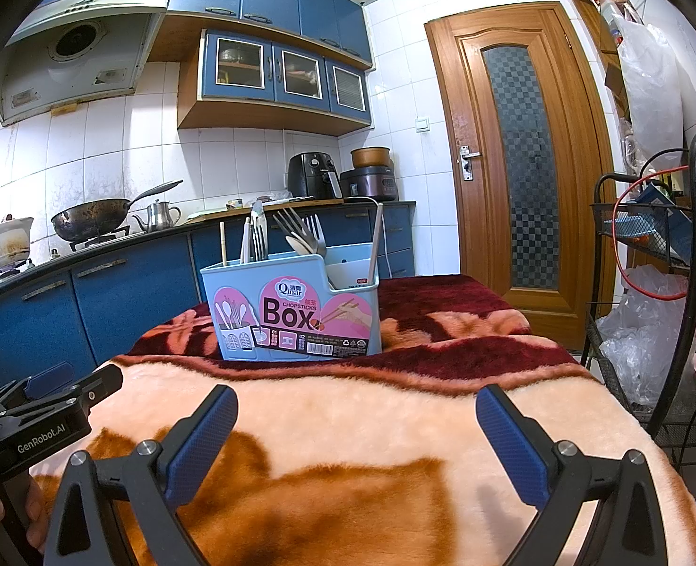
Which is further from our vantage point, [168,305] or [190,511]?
[168,305]

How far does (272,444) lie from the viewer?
169 mm

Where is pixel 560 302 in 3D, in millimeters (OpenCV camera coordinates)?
(1045, 76, 1150)

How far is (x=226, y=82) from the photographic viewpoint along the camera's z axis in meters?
0.937

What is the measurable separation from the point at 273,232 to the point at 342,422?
2.862 ft

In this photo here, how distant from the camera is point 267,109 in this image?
3.820 feet

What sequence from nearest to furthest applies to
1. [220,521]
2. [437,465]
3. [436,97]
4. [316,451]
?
[220,521] → [437,465] → [316,451] → [436,97]

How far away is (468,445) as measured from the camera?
5.65 inches

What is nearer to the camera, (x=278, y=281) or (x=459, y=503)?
(x=459, y=503)

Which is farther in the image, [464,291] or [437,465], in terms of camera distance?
[464,291]

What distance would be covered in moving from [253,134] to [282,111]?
0.256 m

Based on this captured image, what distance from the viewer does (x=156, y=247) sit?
67.9cm

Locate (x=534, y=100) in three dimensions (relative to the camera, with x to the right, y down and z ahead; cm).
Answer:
(88.0, -90.2, 97.7)

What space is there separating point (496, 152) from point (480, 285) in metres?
1.058

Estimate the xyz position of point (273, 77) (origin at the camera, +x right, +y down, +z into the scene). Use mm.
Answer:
(-355, -977, 1089)

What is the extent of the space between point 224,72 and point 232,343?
122.7cm

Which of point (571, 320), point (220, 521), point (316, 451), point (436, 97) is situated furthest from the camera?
point (436, 97)

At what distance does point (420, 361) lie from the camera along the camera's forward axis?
0.827 feet

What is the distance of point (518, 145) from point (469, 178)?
0.313 metres

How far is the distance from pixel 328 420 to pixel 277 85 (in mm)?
1421

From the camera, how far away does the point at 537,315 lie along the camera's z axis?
122.0 cm

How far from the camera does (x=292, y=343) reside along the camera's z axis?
287mm

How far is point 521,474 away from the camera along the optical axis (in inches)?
2.39
